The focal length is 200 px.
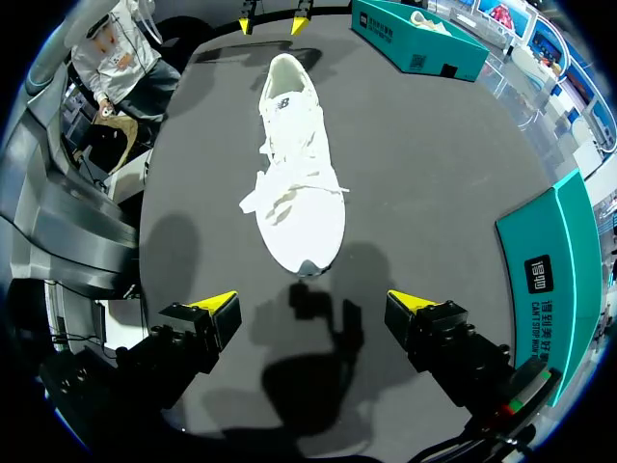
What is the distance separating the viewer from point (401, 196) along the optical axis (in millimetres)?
269

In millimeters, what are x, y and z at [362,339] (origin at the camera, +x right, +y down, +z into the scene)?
(60, 142, 215)

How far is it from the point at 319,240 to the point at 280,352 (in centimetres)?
15.3

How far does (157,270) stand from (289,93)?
326 mm

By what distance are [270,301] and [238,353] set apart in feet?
0.292

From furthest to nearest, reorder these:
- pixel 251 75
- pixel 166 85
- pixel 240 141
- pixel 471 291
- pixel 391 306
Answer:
pixel 166 85
pixel 251 75
pixel 240 141
pixel 471 291
pixel 391 306

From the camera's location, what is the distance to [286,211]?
0.198 meters

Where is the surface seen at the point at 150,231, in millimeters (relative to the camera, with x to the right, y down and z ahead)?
(-284, 17, 277)

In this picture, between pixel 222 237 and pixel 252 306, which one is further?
pixel 222 237

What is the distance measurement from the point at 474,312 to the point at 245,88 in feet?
1.981

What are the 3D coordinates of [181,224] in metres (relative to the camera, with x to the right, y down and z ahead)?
(-0.207, 0.003, 0.277)

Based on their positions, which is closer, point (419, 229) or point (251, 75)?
point (419, 229)

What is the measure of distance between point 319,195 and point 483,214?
0.279m

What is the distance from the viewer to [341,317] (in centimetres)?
22.6

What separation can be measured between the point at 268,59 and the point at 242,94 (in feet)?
0.562

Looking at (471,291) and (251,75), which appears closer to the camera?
(471,291)

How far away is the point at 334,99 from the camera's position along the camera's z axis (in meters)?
0.338

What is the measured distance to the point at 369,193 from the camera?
0.273 m

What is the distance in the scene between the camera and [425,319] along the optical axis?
6.6cm

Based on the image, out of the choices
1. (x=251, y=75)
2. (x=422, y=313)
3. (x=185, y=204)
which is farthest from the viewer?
(x=251, y=75)

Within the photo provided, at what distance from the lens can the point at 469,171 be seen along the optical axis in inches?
10.86

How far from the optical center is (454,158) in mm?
284

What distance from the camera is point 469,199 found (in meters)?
0.260
